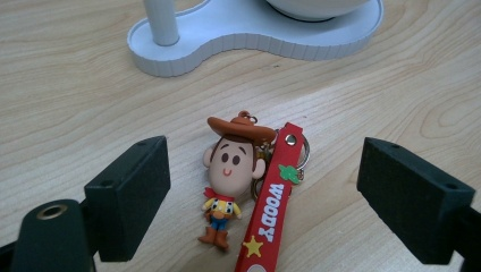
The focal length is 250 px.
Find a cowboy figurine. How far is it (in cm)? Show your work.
Location: (234, 166)
Endpoints: (226, 250), (243, 111)
Size in the image = sqrt((243 - 226)^2 + (250 - 111)^2) = 140 px
Physical size: about 7.8 cm
Depth = focal length * physical size / size in the image = 250 * 7.8 / 140 = 13.9 cm
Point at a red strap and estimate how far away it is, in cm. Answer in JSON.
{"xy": [259, 248], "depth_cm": 12.3}
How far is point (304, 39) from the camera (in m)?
0.208
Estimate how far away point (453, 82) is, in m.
0.218
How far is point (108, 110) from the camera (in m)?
0.171
